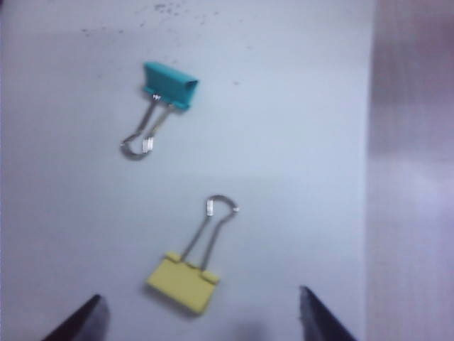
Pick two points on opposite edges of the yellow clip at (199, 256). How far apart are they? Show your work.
True size ≈ 4.5 cm
Edge pixels: (173, 299), (234, 203)
Apparent size = √((234 - 173)² + (299 - 203)²) = 114 px
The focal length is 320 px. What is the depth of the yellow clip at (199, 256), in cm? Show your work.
Depth = focal length · true size / apparent size = 320 · 4.5 / 114 = 12.6 cm
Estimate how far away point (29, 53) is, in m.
0.178
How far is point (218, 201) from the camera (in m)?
0.141
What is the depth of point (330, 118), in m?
0.145
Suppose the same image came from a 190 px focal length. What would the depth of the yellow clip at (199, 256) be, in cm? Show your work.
Depth = focal length · true size / apparent size = 190 · 4.5 / 114 = 7.5 cm
